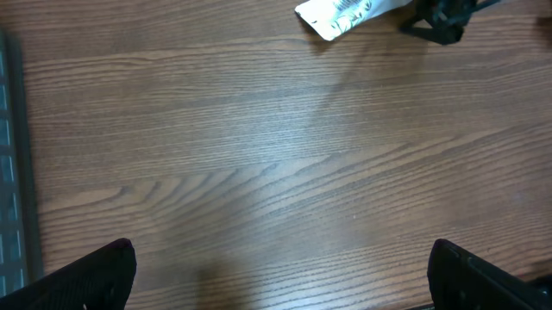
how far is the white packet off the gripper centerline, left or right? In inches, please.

2.8 inches right

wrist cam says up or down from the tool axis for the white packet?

Up

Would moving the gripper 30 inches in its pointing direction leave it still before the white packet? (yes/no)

No

